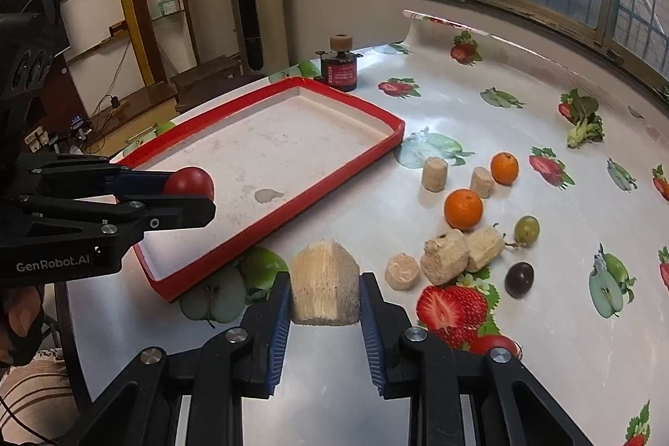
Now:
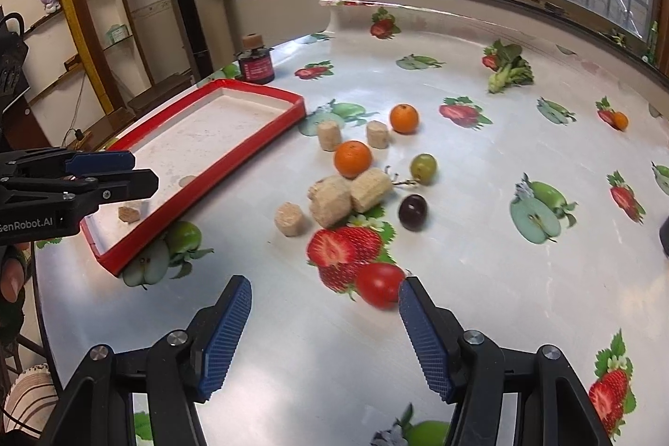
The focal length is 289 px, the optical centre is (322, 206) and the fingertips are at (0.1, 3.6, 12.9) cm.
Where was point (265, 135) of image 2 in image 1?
[364, 160]
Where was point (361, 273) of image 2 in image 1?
[470, 340]
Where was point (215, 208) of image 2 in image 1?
[303, 238]
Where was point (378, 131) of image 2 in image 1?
[486, 180]
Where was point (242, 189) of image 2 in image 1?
[336, 220]
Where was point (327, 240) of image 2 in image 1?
[436, 299]
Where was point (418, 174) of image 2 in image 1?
[523, 237]
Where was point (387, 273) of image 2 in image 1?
[505, 346]
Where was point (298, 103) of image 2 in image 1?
[400, 128]
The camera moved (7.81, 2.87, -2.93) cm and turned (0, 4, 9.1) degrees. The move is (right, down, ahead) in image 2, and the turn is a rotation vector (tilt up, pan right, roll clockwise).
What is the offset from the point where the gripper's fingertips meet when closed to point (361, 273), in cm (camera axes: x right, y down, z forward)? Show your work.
In image 1: (470, 340)
Lens distortion: too large to triangulate
Depth by eye: about 19.1 cm
Right of the camera = (x - centre x) * depth / focal length = (361 - 322) * 19.1 / 289 = 2.6 cm
Down from the camera = (y - centre y) * depth / focal length = (273 - 206) * 19.1 / 289 = 4.4 cm
Offset = (right, down, depth) - fingertips = (2.6, 4.4, 19.1) - (0.1, 3.6, 12.9) = (2.5, 0.8, 6.2) cm
Would closing now pinch that exact spot? no
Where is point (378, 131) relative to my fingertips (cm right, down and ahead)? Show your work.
In image 1: (486, 180)
Lens distortion: too large to triangulate
Depth by eye: about 28.9 cm
Right of the camera: about 5.8 cm
Down from the camera: about -7.8 cm
Offset = (right, down, depth) - fingertips = (5.8, -7.8, 28.9) - (0.1, 3.6, 12.9) = (5.7, -11.4, 16.0) cm
Would closing now pinch that exact spot? no
